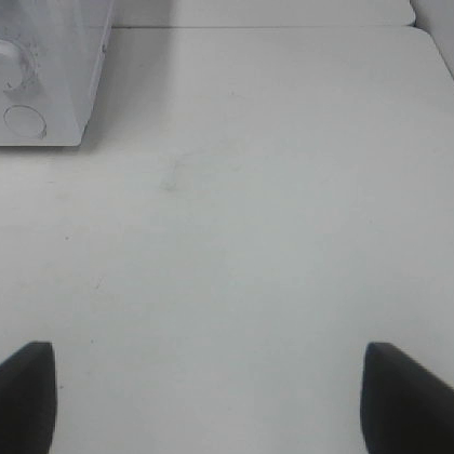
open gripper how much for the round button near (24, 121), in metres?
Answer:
It measures about 0.035 metres.
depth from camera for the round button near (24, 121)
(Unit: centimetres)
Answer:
Around 49.6 centimetres.
